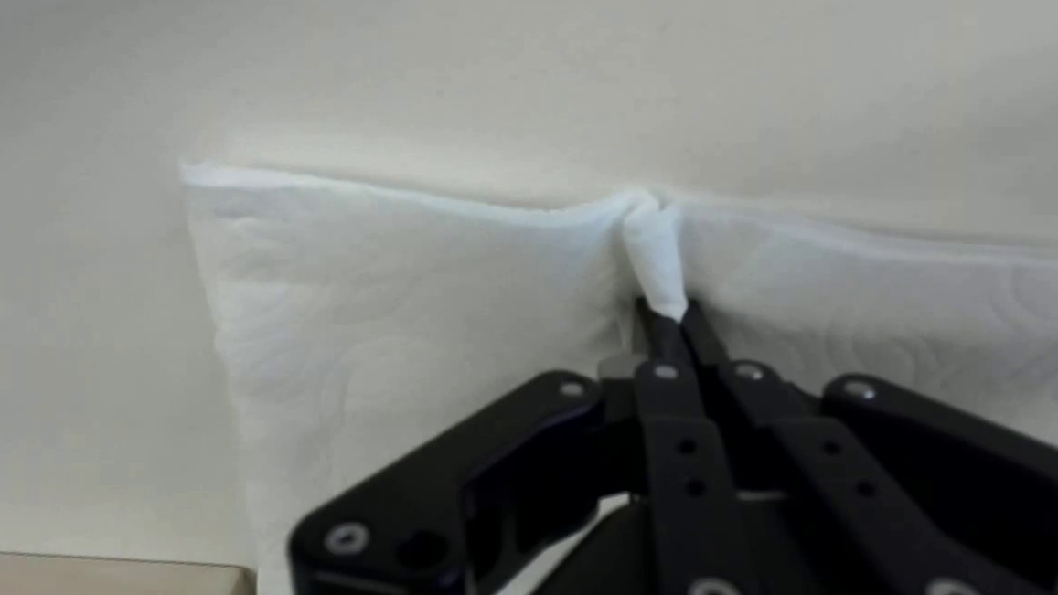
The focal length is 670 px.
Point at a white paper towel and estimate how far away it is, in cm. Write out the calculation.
Pixel: (402, 299)
Opposite edges: (229, 381), (1055, 255)
Apparent size = sqrt((1055 - 229)**2 + (381 - 255)**2) = 836 px
Actual size ~ 20.8 cm
Distance from the camera = focal length * actual size / apparent size = 670 * 20.8 / 836 = 16.7 cm
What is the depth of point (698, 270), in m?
0.160
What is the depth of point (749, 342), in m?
0.167
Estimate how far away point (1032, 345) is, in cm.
16.4
